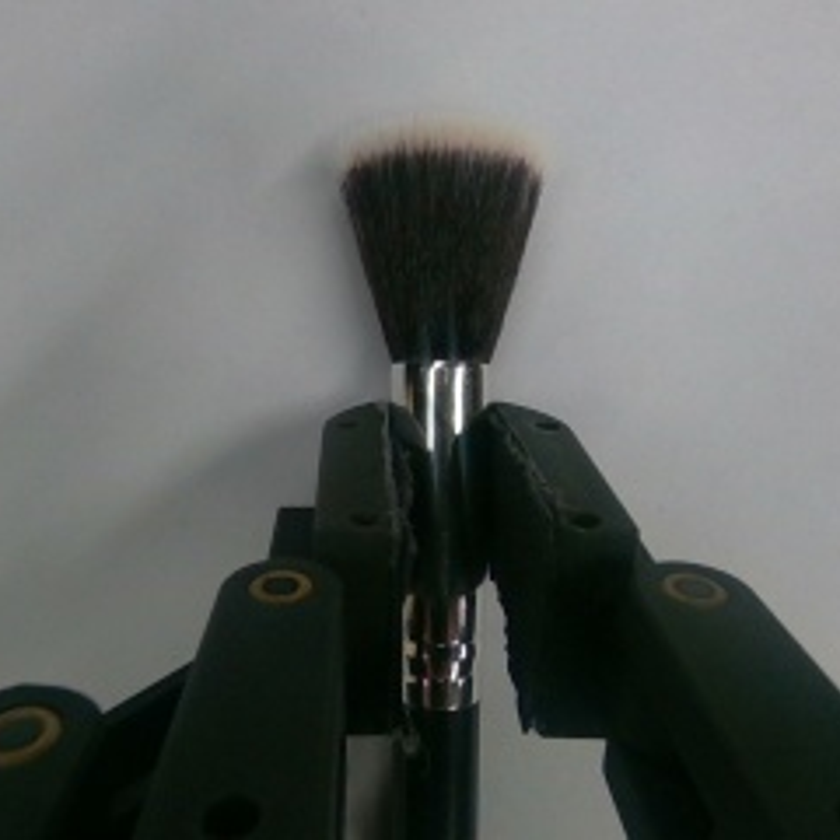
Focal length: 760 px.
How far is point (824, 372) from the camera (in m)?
0.127
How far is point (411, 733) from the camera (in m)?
0.097
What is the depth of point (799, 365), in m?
0.126
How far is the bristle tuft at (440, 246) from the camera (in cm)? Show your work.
True span ≈ 2.0 cm
Edges: (358, 246), (523, 246)
Span in the image = 523 − 358 = 165 px
Depth = focal length × true span / span in the image = 760 × 2.0 / 165 = 9.2 cm
